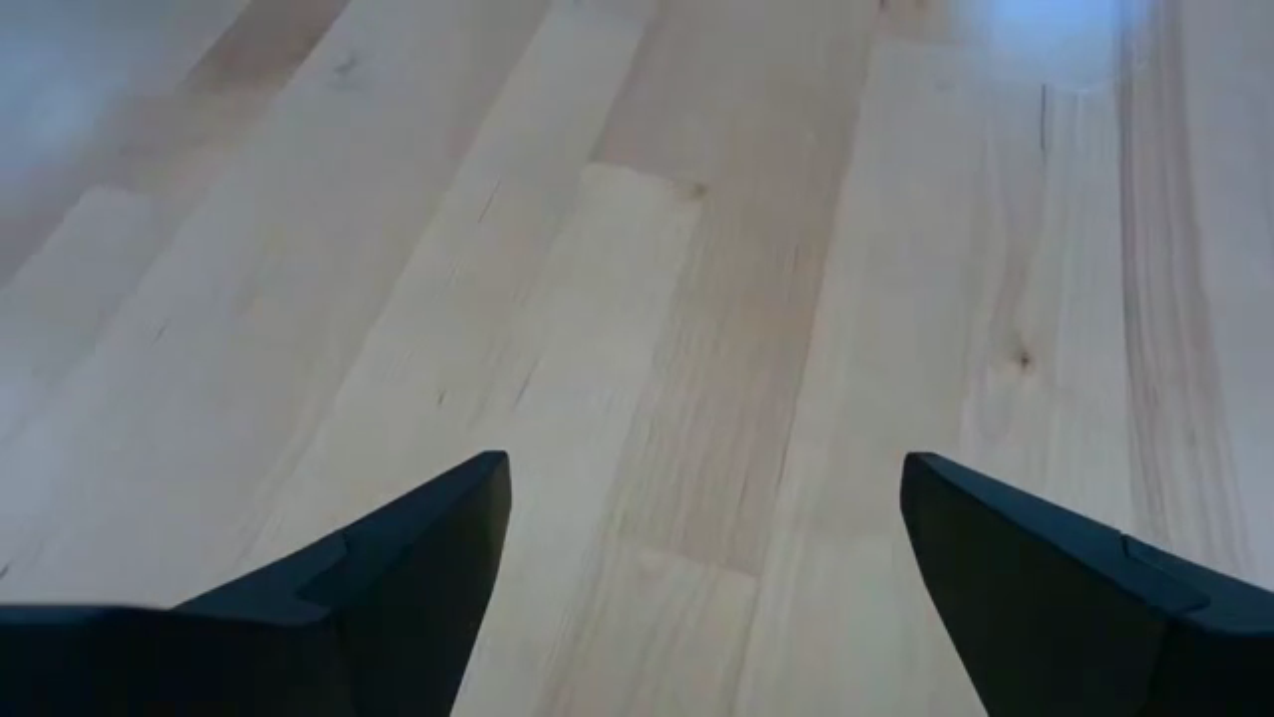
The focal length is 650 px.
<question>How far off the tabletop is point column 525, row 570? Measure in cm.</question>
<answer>0.0 centimetres</answer>
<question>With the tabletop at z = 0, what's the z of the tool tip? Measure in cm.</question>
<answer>7.4 centimetres</answer>
